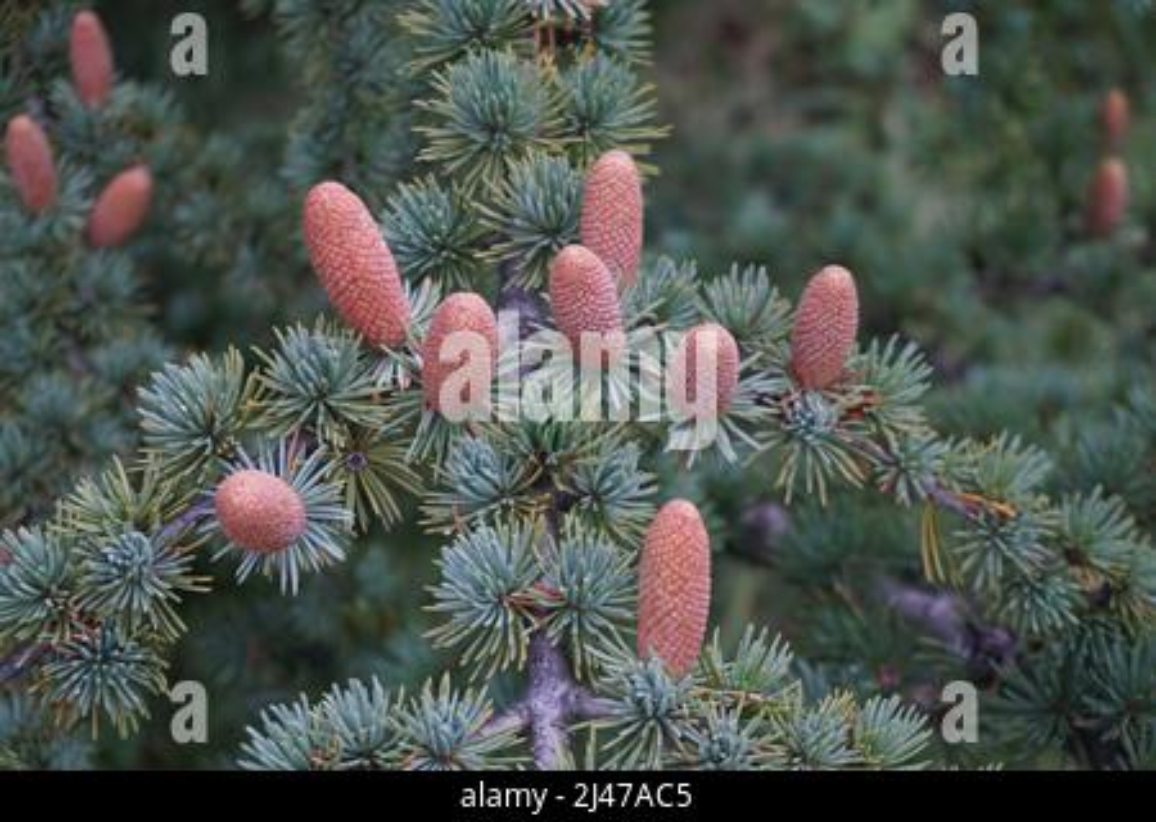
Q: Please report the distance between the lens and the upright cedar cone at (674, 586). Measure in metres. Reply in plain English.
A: From where the picture was taken, the upright cedar cone at (674, 586) is about 0.664 metres away.
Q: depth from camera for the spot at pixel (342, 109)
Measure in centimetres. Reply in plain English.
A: From where the picture was taken, the spot at pixel (342, 109) is about 89.9 centimetres away.
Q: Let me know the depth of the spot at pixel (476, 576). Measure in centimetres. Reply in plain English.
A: Looking through the camera, the spot at pixel (476, 576) is about 67.2 centimetres away.
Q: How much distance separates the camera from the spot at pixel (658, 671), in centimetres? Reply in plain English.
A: The spot at pixel (658, 671) has a depth from the camera of 65.8 centimetres.
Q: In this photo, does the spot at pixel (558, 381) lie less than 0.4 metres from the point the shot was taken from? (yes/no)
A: no
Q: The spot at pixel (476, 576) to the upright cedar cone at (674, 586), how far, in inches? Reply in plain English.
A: Between the spot at pixel (476, 576) and the upright cedar cone at (674, 586), the distance is 2.2 inches.
